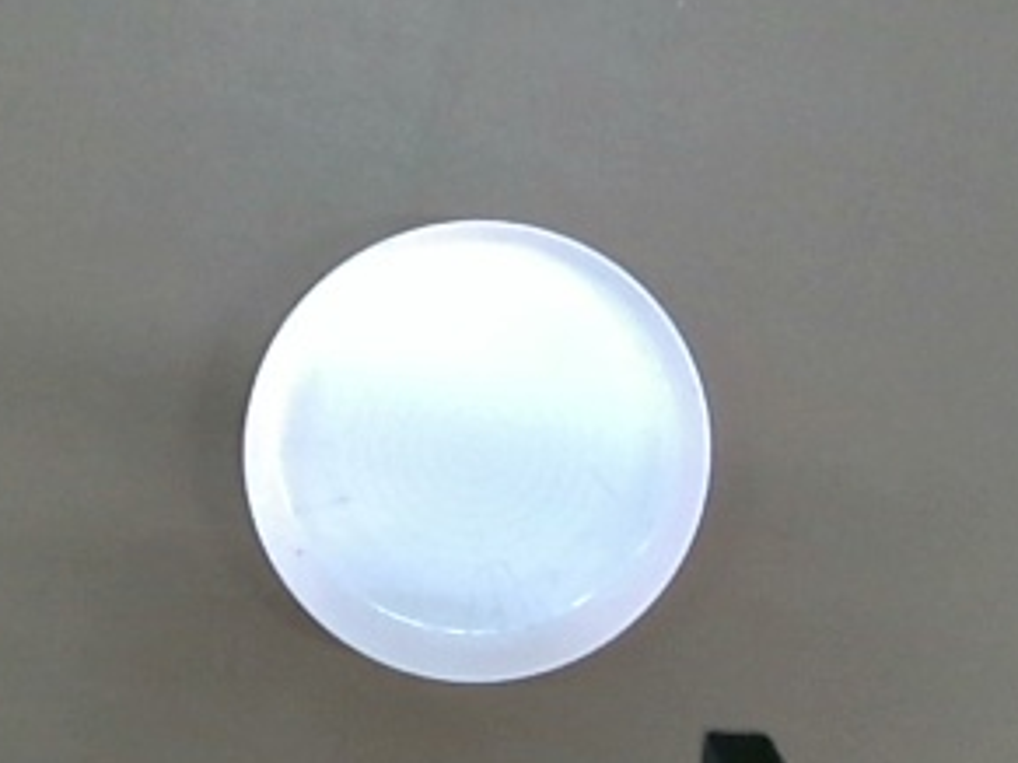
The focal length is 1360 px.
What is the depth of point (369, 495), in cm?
54.7
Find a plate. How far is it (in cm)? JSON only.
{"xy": [477, 449], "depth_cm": 54.5}
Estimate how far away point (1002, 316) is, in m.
0.549
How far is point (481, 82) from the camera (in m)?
0.542
